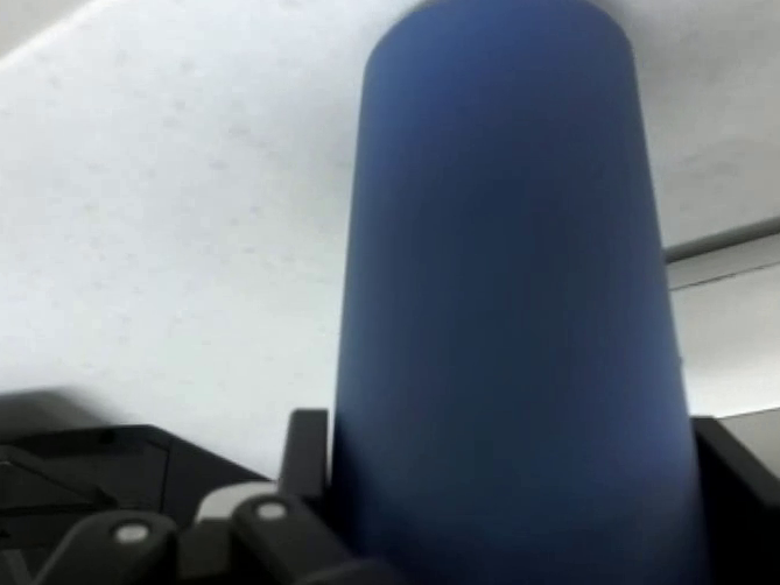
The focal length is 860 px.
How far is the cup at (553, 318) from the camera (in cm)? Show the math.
Actual span ≈ 5.6 cm
Edges: (339, 350), (669, 301)
Span in the image = √((669 - 339)² + (350 - 301)²) = 334 px
Depth = focal length × actual span / span in the image = 860 × 5.6 / 334 = 14.4 cm
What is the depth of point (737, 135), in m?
0.211
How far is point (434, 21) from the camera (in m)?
0.168
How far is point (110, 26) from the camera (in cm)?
18.5
